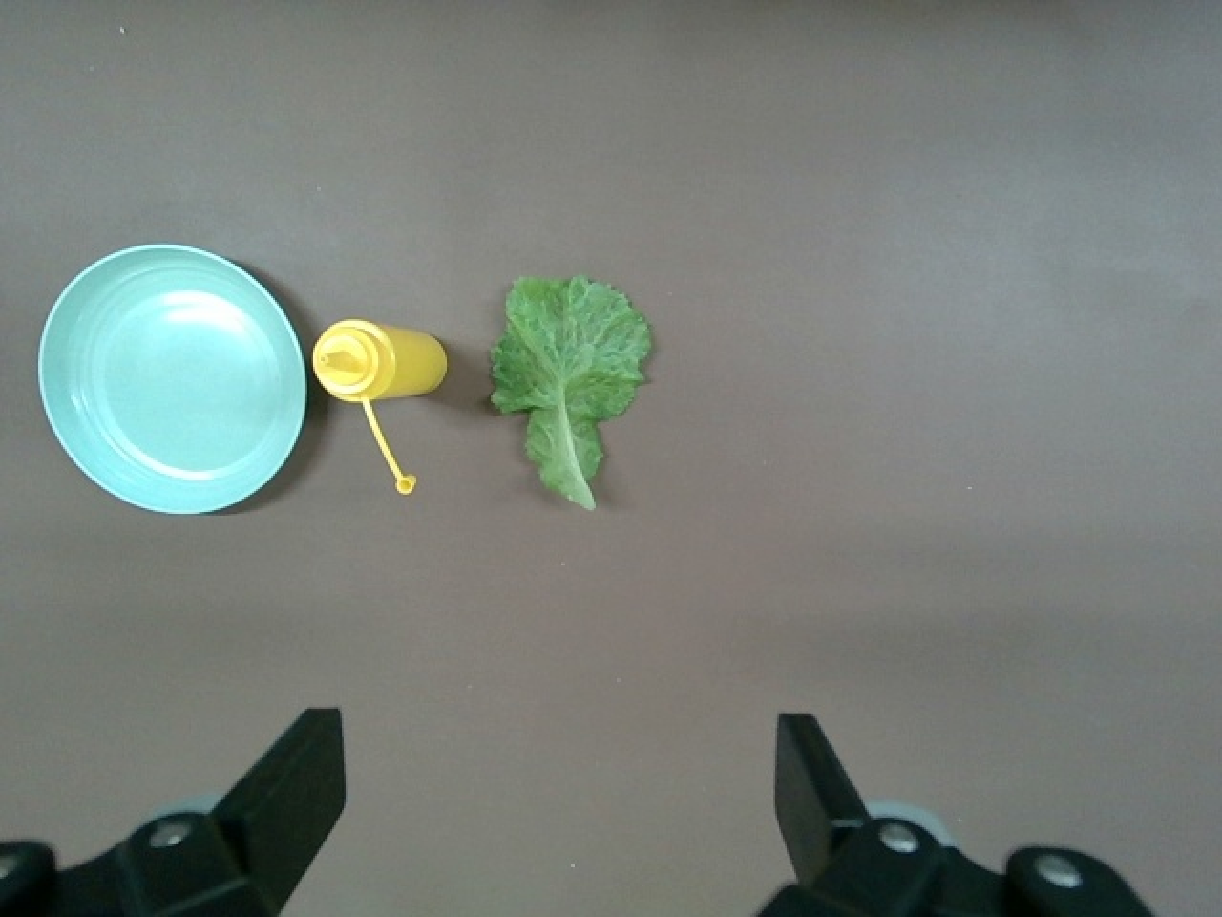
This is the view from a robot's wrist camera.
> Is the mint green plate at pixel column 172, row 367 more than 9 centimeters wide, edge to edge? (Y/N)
Y
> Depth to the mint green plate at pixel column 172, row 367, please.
56.1 centimeters.
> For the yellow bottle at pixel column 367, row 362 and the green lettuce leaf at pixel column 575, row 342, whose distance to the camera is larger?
The green lettuce leaf lies farther out.
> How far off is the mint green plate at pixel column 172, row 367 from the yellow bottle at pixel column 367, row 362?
Roughly 24.9 centimeters in a straight line.
